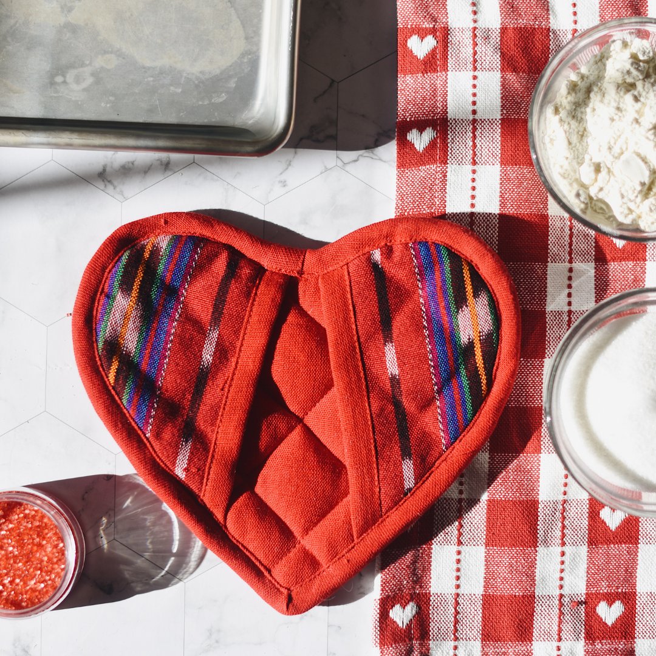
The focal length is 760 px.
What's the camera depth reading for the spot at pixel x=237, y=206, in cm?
36.7 centimetres
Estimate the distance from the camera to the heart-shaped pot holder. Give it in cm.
34.5 centimetres
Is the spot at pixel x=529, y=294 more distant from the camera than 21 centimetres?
yes
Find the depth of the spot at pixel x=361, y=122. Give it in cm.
36.4 centimetres
